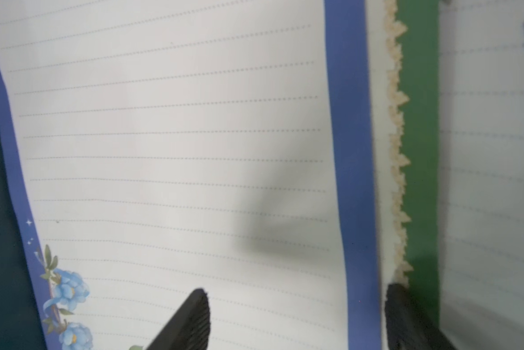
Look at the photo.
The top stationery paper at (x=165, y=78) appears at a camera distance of 11 centimetres.
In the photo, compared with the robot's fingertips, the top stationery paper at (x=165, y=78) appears higher.
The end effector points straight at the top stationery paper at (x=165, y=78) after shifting 5 centimetres to the left and 6 centimetres up.
